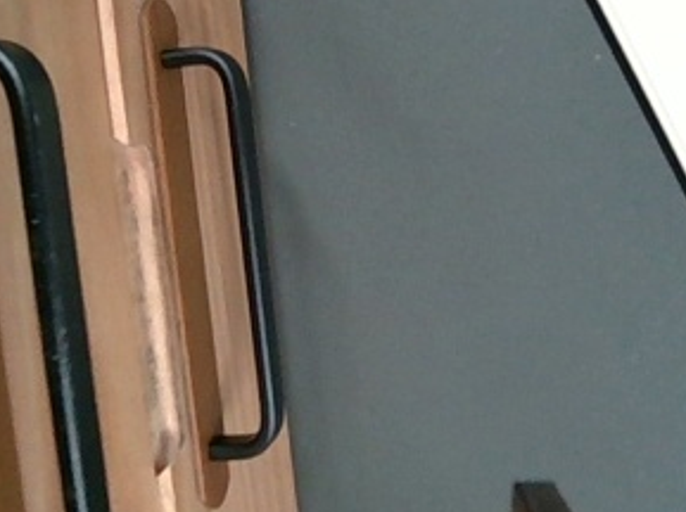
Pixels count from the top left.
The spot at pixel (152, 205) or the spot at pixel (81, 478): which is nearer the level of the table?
spot at pixel (152, 205)
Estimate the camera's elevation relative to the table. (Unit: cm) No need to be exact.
47
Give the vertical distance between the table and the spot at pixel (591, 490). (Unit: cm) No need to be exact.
0
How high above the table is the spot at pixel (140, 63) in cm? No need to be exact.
15
